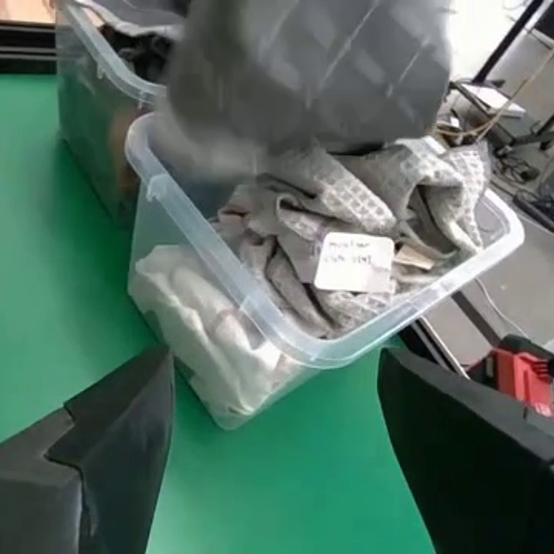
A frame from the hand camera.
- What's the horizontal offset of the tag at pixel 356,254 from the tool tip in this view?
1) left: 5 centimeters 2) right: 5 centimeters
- 2)
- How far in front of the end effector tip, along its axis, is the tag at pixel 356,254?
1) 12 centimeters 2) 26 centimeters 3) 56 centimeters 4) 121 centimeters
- 1)
